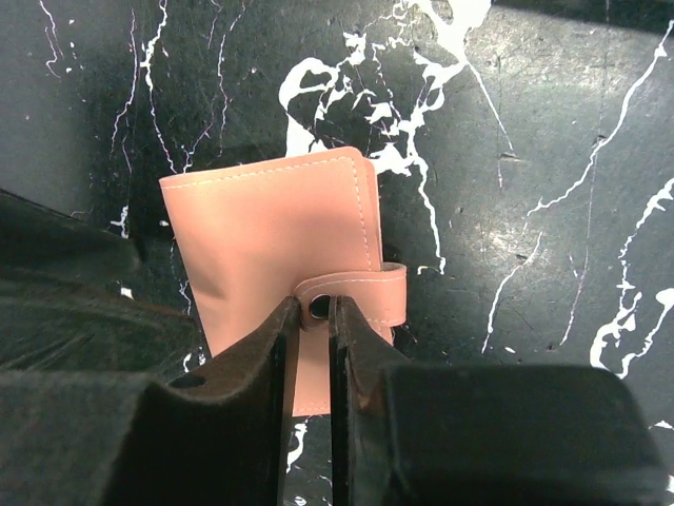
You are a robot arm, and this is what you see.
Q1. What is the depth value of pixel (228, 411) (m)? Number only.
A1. 0.046

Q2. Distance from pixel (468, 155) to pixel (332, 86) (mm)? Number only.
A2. 52

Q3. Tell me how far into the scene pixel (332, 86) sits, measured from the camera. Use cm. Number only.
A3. 14.0

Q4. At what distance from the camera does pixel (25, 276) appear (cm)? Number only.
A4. 9.4

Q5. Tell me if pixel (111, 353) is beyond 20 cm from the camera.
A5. no

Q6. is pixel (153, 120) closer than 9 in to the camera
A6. yes

